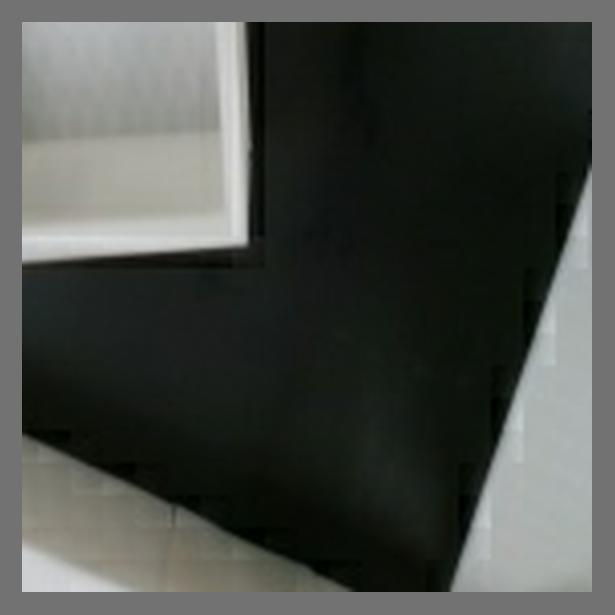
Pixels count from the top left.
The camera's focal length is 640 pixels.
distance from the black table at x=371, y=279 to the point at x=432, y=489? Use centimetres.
5.3
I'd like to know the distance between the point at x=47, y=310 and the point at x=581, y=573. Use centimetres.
19.6
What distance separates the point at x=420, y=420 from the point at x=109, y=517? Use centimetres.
10.6
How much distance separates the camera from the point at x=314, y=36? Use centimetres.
18.6
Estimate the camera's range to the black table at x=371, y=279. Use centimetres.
20.5
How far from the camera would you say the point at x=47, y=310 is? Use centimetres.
20.1
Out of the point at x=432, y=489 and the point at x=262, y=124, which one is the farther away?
point at x=432, y=489
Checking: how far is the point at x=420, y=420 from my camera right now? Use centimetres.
21.9
